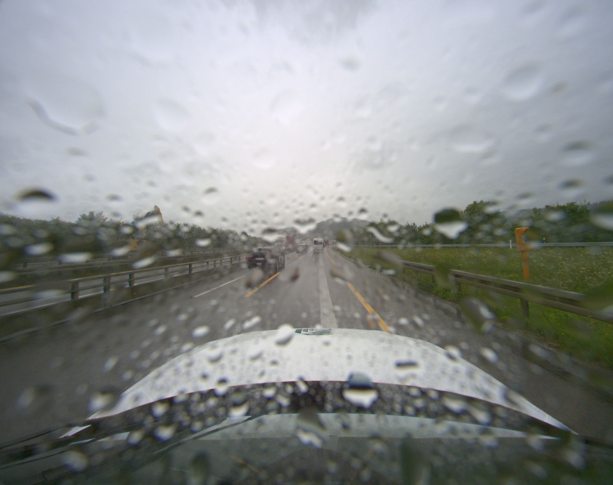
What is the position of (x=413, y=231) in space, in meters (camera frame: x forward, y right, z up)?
(51.25, 22.83, 2.02)

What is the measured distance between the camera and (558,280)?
7.02 metres

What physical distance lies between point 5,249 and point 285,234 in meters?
44.8

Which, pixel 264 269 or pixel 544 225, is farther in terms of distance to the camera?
pixel 544 225

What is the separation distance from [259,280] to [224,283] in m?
3.75

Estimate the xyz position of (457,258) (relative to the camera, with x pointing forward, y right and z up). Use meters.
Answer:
(15.51, 9.92, -1.19)

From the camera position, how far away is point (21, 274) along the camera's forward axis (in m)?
9.83

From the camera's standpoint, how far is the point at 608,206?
902 inches

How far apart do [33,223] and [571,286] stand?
5497cm

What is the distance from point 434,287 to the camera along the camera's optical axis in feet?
23.9

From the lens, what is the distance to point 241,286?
12616 mm

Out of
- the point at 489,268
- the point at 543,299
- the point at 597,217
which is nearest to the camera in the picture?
the point at 543,299

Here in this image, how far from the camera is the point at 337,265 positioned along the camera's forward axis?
54.2 feet

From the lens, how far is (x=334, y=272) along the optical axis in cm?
1245

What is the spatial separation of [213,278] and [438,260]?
1408cm

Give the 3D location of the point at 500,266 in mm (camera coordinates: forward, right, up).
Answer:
(10574, 8763, -1130)

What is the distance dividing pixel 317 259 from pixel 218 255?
58.6ft

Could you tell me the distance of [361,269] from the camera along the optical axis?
13.7 meters

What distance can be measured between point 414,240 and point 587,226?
1087 inches

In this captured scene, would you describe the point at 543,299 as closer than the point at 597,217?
Yes

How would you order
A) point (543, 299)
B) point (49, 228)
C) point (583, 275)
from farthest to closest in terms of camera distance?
point (49, 228) > point (583, 275) > point (543, 299)

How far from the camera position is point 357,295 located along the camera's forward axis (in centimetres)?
666

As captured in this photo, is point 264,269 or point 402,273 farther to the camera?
point 264,269
